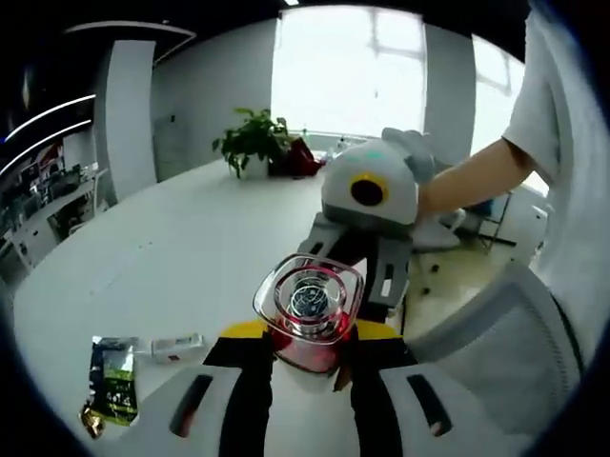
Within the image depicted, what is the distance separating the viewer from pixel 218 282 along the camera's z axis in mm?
342

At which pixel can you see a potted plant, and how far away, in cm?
[251, 140], 78.5 cm

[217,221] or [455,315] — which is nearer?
[455,315]

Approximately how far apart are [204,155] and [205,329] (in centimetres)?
293.4

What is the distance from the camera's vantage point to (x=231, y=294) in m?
0.319

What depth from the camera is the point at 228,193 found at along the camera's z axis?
74.0 cm

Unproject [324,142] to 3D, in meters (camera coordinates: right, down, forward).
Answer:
(0.176, -0.965, 2.129)

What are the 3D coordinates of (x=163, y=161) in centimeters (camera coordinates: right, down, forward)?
(-253.5, -116.2, 270.9)

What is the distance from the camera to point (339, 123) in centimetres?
203.9

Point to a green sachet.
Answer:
[112,367]

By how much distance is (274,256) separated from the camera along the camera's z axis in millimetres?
421

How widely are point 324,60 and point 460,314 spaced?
2509mm

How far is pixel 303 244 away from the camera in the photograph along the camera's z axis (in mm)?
167

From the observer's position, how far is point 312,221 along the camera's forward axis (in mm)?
563

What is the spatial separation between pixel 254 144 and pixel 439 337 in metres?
0.878

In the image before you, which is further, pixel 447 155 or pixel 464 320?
pixel 447 155

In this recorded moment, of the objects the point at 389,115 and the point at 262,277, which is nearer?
the point at 262,277

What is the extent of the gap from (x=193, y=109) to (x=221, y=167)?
2.027m

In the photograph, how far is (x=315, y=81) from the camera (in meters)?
1.844
